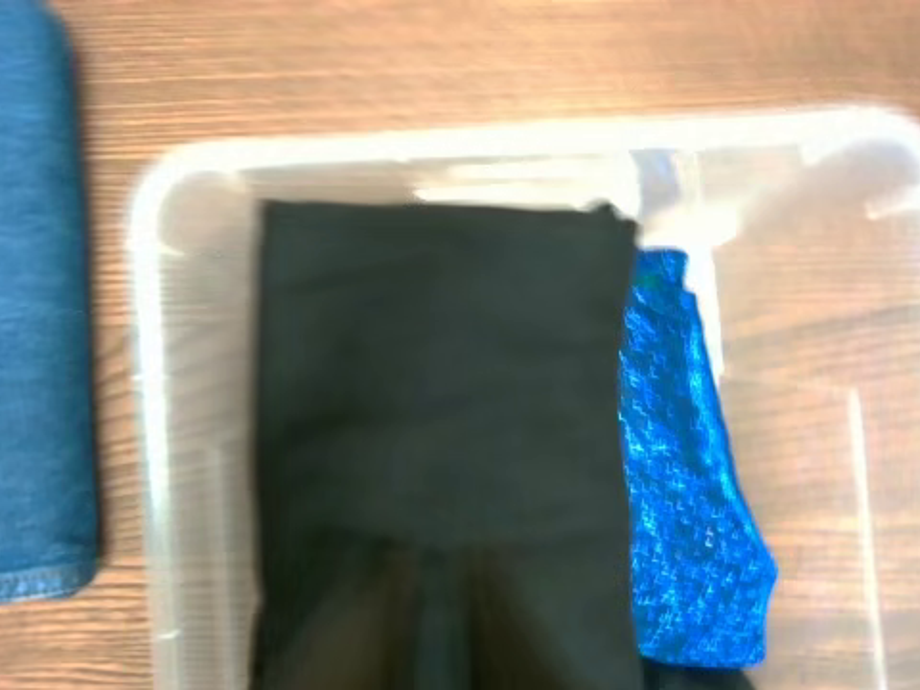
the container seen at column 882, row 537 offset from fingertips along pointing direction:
7.7 inches
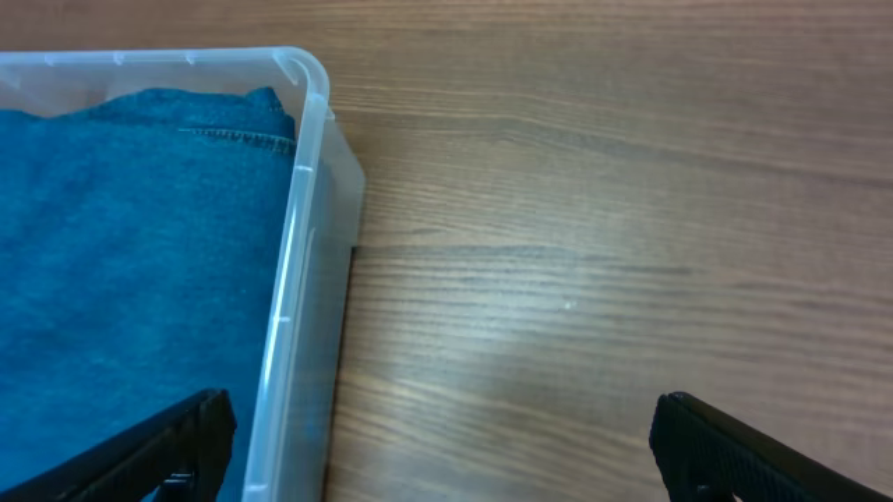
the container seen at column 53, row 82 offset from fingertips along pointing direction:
9.8 inches
